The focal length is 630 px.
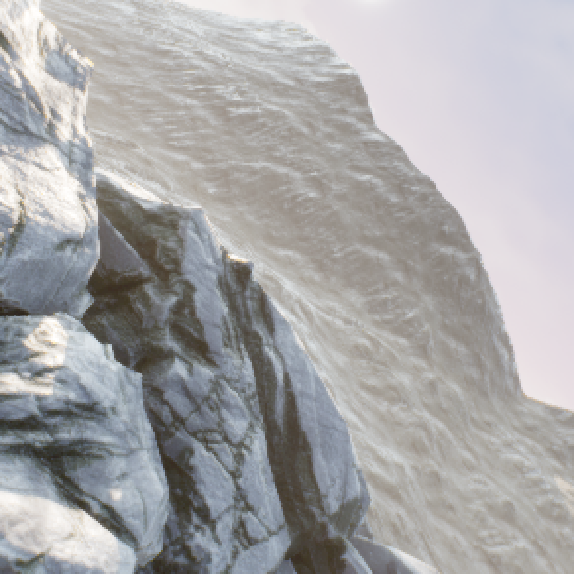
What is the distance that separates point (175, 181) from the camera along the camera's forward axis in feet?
252

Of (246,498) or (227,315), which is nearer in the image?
(246,498)

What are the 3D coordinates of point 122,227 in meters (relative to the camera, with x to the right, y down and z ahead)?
(-5.74, -2.17, 21.54)

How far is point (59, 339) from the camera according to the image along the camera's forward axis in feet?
45.9

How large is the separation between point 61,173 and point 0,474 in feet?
23.1

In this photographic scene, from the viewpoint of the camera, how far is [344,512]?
2337cm

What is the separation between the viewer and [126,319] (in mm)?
19317

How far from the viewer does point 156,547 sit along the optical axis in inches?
567

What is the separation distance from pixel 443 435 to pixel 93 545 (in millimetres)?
70044

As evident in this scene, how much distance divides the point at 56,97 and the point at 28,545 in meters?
10.8

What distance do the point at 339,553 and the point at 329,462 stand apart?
8.84 ft

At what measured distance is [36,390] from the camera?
12.2 m

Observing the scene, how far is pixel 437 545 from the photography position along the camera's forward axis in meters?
56.4

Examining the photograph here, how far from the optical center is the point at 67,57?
1741 cm

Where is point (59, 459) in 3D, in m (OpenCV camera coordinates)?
(-4.32, 3.15, 12.39)

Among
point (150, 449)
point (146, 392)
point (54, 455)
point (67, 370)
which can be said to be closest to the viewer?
point (54, 455)

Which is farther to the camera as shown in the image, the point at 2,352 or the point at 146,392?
the point at 146,392

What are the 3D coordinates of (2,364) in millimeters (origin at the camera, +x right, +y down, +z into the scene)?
(-5465, 1409, 12229)

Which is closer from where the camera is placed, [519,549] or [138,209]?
[138,209]

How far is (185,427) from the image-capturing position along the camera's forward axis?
17.4m

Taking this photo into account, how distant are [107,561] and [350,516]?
1444 cm

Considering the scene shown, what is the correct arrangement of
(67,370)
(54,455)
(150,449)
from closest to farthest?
(54,455)
(67,370)
(150,449)

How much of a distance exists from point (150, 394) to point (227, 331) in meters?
3.88
